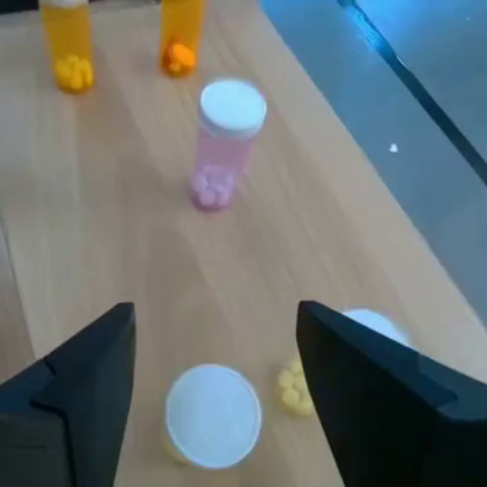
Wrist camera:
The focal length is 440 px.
**Question:** What 3D move in camera directions (left/right, up/down, forward/back) takes the pink bottle at (232, 99) to the position of the yellow bottle at (60, 38)?
**Answer:** Left 8.2 centimeters, up 4.8 centimeters and forward 5.1 centimeters.

**Question:** Quick check: is the pink bottle at (232, 99) less than 0.9 centimeters wide? Reply YES or NO.
**Answer:** NO.

